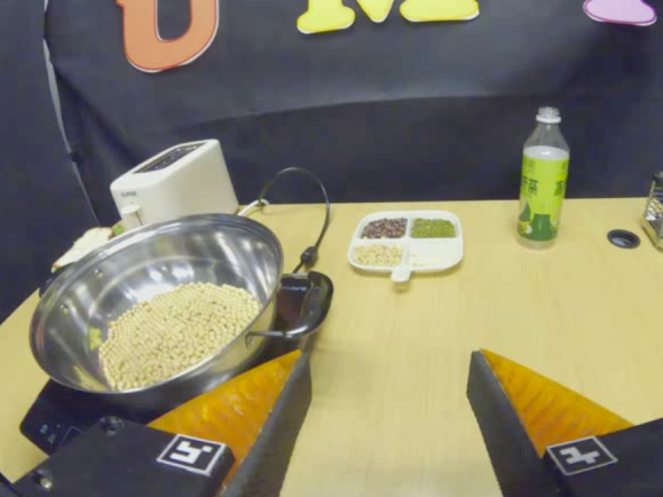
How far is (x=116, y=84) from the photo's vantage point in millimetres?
730

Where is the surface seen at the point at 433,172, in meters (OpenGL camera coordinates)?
(0.209, 0.178, -0.725)

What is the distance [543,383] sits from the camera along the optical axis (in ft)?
0.34

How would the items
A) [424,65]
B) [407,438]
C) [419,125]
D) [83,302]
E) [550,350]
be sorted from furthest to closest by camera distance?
[419,125], [424,65], [83,302], [550,350], [407,438]

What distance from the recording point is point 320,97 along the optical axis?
69.0cm

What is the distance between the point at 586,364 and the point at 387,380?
0.654 feet

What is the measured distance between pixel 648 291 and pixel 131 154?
3.649ft

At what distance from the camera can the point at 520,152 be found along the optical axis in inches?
25.50

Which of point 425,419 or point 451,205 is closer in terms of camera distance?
point 425,419

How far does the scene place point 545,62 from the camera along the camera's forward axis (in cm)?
52.4

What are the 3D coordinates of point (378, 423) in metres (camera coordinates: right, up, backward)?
(0.035, -0.177, -0.292)

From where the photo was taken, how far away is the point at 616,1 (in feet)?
1.25

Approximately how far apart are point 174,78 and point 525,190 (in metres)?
0.77

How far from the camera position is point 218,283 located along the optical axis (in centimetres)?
42.1

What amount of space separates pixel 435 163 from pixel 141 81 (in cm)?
73.2

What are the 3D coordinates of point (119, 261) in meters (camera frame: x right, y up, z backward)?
(-0.274, -0.025, -0.418)

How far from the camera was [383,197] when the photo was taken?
30.99 inches

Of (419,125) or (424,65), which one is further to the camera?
(419,125)

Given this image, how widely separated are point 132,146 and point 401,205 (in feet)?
2.32

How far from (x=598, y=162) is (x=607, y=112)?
125mm

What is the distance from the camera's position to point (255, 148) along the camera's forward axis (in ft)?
2.59

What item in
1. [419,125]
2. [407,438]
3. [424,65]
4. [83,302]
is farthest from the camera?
[419,125]

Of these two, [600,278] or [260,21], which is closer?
[600,278]
